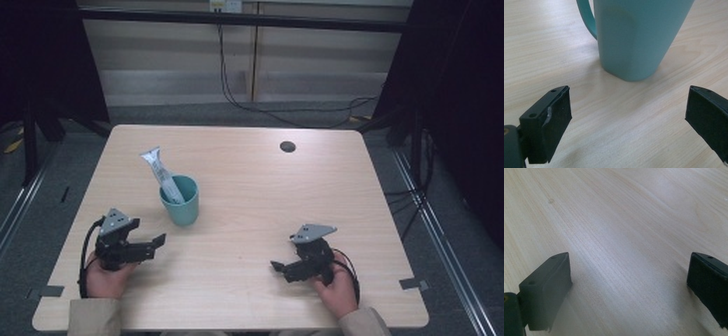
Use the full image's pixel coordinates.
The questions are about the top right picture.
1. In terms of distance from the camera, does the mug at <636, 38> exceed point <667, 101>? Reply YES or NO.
NO
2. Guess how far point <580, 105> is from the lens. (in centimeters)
14.3
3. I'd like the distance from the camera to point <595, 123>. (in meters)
0.133
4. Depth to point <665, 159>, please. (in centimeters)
12.0
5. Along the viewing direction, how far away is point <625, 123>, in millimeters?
136
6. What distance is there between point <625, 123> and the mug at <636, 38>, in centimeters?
7.4
